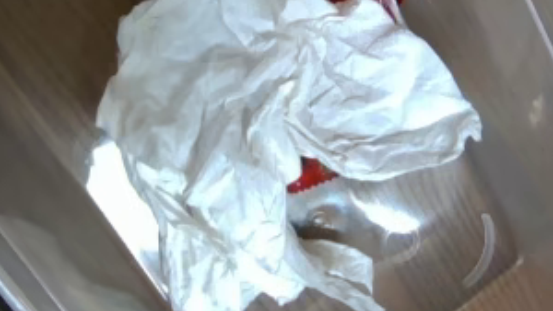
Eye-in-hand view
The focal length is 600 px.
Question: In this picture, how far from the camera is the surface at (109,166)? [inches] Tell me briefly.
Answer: 10.1 inches, roughly.

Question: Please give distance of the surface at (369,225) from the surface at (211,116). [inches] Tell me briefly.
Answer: Approximately 4.3 inches.

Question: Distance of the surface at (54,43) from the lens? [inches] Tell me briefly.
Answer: 9.5 inches, roughly.

